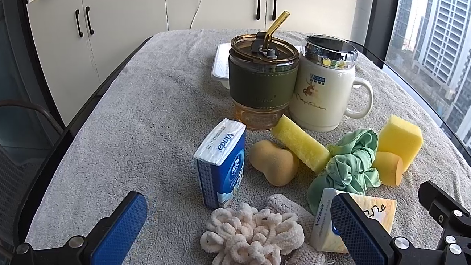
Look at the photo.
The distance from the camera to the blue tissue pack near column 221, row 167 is 16.8 centimeters.
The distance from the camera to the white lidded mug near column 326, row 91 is 26.4 centimeters.
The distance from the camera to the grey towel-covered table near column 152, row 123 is 31.2 centimeters.
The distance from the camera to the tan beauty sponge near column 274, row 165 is 21.9 centimeters.
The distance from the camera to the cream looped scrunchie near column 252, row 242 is 16.0 centimeters.
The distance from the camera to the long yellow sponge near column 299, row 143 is 21.9 centimeters.
